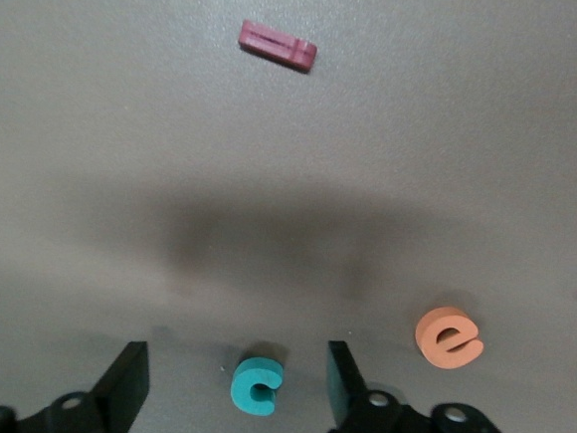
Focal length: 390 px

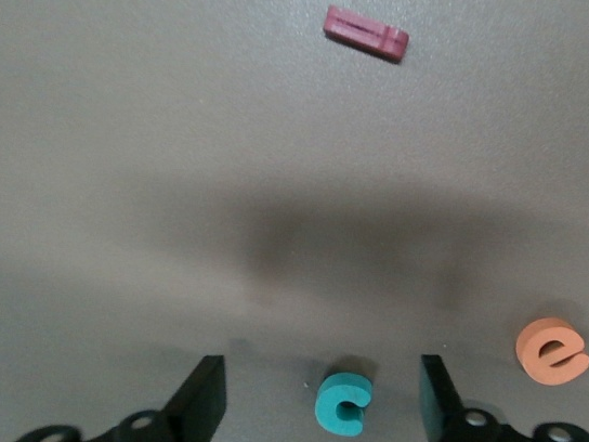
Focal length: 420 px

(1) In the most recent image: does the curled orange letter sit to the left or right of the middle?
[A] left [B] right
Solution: [B]
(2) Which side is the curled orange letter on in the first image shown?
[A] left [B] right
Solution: [B]
